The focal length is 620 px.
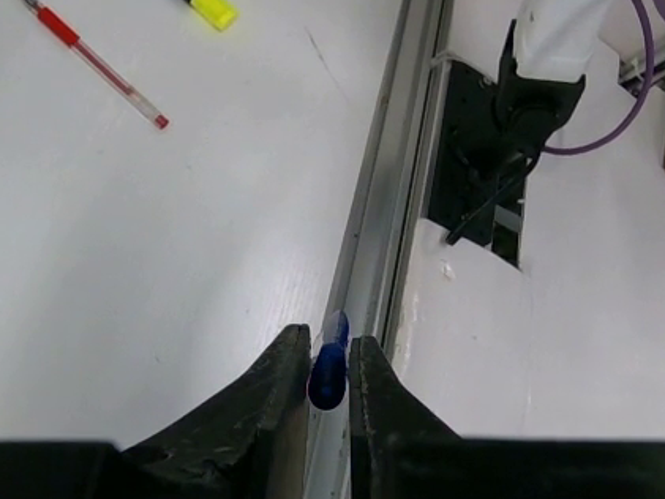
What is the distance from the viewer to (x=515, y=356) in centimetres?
56.5

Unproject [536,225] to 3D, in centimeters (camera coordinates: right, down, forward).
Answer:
(21.4, -2.5, 64.5)

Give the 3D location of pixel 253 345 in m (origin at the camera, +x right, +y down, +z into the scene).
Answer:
(-0.057, 0.069, 0.448)

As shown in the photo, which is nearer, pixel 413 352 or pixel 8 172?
pixel 8 172

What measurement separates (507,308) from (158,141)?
34.3cm

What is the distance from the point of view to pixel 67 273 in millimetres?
401

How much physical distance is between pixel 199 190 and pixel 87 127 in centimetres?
8.7

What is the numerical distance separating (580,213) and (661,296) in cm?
15.0

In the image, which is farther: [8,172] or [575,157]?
[575,157]

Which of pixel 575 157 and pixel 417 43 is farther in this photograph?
pixel 575 157

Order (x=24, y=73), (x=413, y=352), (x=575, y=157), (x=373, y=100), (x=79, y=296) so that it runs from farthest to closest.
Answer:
(x=575, y=157)
(x=373, y=100)
(x=413, y=352)
(x=24, y=73)
(x=79, y=296)

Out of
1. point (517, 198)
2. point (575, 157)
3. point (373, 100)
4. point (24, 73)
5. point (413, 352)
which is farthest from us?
point (575, 157)

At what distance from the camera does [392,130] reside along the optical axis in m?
0.594

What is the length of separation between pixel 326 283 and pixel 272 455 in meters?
0.413

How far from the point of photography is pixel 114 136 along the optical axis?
44.9 centimetres

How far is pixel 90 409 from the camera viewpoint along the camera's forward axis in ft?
1.247

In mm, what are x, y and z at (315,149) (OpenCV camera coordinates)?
(-14, -85, 535)

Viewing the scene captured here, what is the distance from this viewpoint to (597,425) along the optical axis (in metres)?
0.595

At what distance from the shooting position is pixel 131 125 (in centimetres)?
45.8

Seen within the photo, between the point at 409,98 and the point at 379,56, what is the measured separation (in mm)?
51

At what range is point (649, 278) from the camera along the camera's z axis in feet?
2.359

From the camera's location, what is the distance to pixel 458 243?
1.871 ft

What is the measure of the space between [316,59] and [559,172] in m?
0.311
